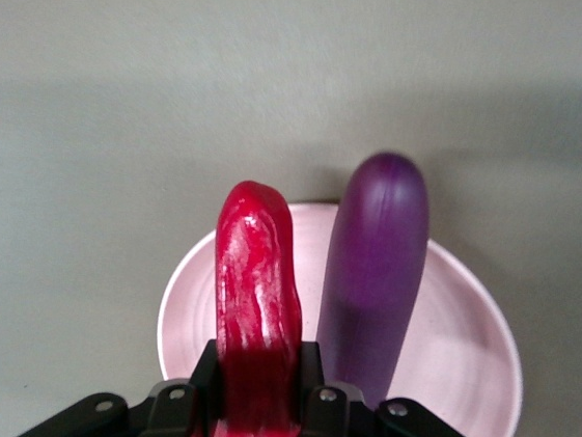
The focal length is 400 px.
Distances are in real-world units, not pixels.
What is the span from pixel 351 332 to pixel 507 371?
0.292 ft

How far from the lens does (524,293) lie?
8.04 inches

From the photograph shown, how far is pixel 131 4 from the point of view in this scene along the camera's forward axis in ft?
0.72

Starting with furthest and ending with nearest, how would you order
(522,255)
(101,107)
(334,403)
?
(101,107)
(522,255)
(334,403)

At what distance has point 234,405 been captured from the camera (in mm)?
136

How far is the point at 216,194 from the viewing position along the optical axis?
23.4 cm

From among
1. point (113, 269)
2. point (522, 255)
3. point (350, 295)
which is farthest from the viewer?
point (113, 269)

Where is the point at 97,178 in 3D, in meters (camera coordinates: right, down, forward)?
(-0.123, -0.026, 0.253)

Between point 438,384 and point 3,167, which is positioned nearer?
point 438,384

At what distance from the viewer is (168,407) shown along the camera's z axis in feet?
0.35

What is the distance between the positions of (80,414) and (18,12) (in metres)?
0.24

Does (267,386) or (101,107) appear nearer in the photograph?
(267,386)

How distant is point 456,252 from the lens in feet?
0.68

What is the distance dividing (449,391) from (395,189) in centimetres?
14.0

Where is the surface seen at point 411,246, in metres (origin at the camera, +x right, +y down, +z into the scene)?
(0.043, 0.010, 0.146)

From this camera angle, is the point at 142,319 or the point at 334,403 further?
the point at 142,319

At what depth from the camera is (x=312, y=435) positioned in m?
0.09

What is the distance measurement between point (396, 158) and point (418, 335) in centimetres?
11.5

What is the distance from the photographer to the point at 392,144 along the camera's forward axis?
202 millimetres

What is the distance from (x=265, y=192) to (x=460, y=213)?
0.11 metres

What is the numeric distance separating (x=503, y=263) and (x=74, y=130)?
0.26 metres

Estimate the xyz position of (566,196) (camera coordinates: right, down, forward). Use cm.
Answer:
(12.9, -1.0, 18.8)

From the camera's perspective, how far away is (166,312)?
0.765ft
